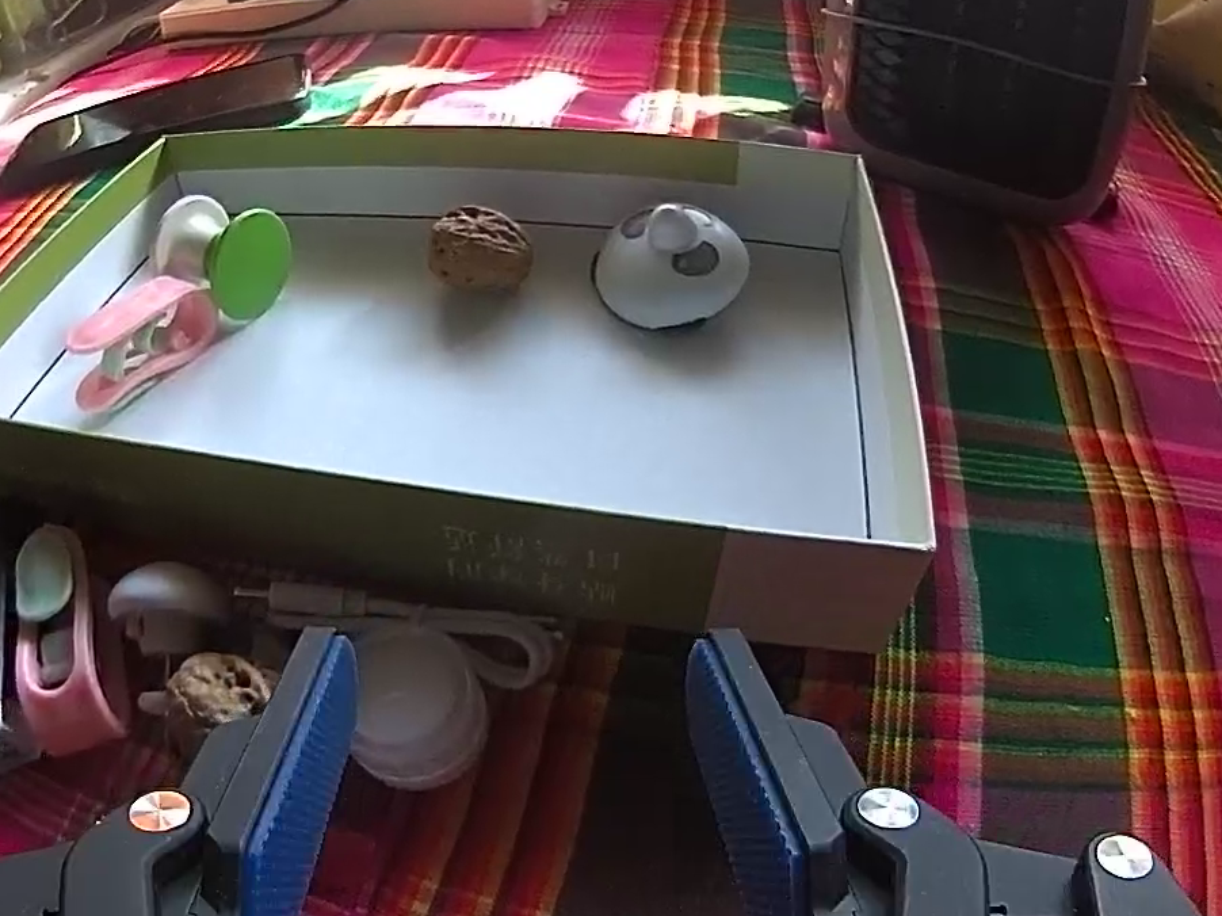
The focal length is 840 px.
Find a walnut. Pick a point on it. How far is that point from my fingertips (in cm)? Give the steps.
Where the fingertips would meet: pixel (520, 669), depth ~ 12.9 cm
Walnut: pixel (478, 248), depth ~ 22.4 cm
Ahead = object depth - fingertip depth = 22.4 - 12.9 = 9.5 cm
Right of the fingertips ~ -1.0 cm
Down from the fingertips ~ -8.9 cm
Straight-line distance = sqrt(ahead**2 + right**2 + down**2) = sqrt(9.5**2 + (-1.0)**2 + (-8.9)**2) = 13.1 cm
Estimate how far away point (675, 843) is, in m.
0.132
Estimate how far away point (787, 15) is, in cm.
43.4
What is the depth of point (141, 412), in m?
0.217
